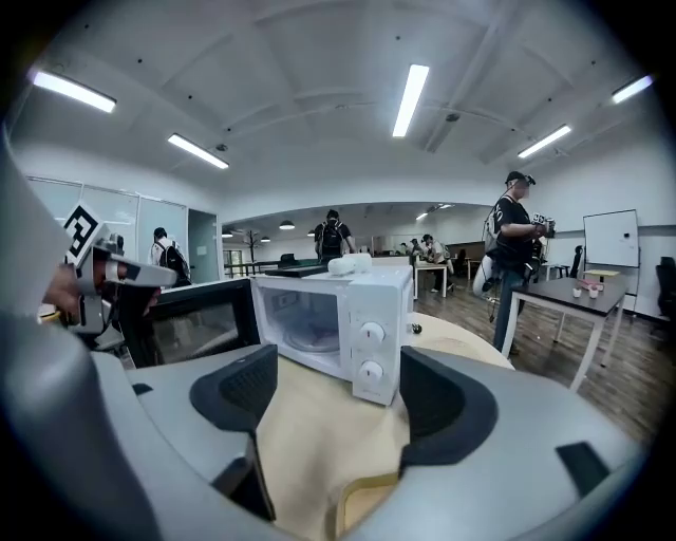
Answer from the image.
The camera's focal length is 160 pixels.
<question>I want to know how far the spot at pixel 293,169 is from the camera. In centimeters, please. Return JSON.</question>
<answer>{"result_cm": 325.3}</answer>
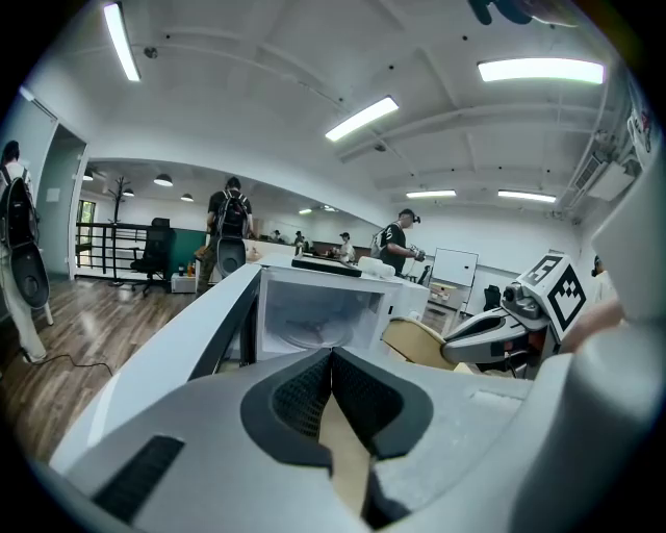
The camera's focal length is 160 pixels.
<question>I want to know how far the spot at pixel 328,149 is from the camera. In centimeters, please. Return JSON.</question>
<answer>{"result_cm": 327.7}</answer>
